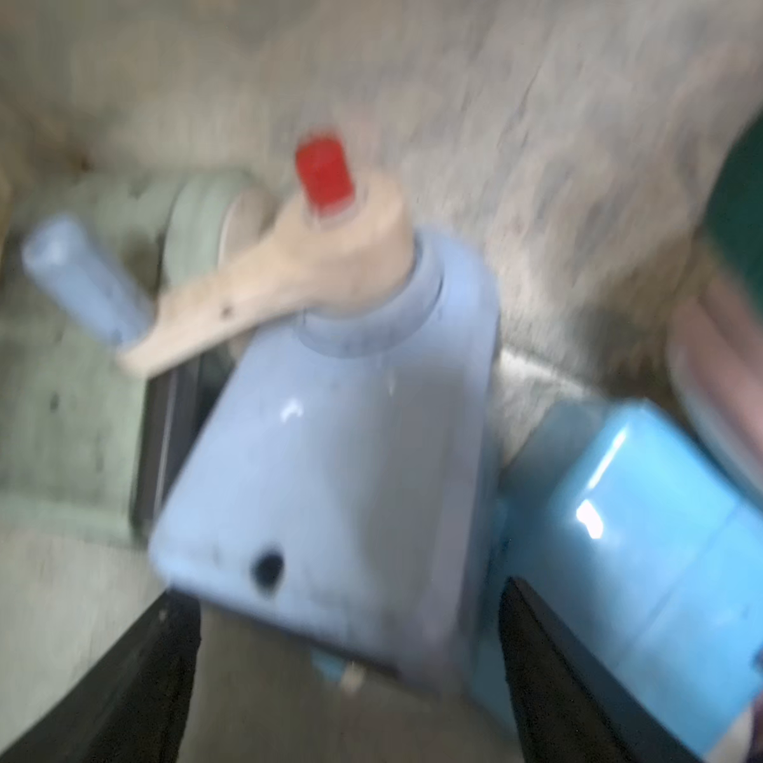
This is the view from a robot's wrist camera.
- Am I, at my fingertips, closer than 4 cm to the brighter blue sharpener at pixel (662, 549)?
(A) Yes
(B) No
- (B) No
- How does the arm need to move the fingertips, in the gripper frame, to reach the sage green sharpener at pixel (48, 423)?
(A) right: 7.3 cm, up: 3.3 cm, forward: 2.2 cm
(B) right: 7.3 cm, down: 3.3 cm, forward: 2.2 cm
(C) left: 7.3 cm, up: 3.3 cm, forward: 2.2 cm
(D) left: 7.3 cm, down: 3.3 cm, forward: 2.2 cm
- (C) left: 7.3 cm, up: 3.3 cm, forward: 2.2 cm
